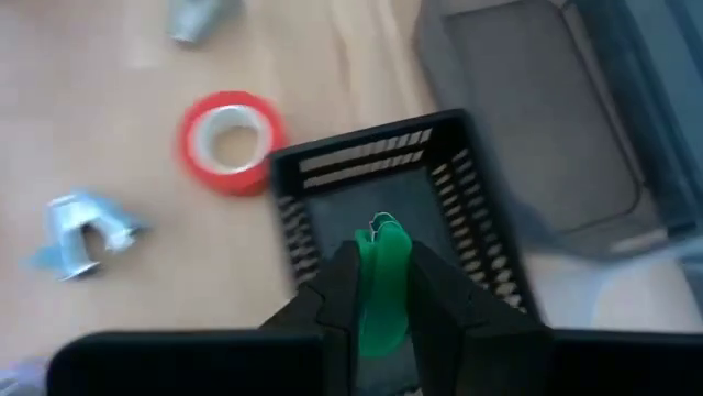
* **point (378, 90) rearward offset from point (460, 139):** 0.052 meters
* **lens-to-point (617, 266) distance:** 0.232 meters
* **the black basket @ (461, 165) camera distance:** 0.198 meters
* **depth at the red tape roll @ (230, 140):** 0.230 meters
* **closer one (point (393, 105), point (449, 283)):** point (449, 283)
